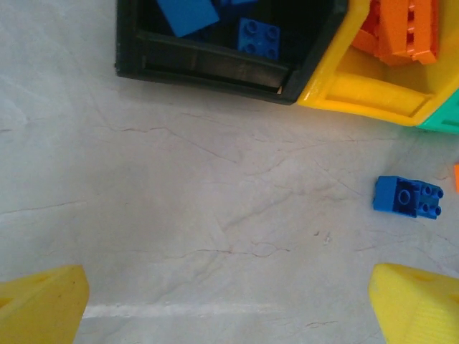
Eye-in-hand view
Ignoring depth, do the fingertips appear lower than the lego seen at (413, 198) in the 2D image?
yes
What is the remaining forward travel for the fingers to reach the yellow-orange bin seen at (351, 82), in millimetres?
134 mm
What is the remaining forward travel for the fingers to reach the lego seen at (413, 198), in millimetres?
145 mm
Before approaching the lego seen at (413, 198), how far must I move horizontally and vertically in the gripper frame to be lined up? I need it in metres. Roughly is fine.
right 0.17 m / down 0.06 m
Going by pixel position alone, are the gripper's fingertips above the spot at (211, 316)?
yes
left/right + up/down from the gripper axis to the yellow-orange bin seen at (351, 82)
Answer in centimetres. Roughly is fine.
right 9 cm / up 4 cm
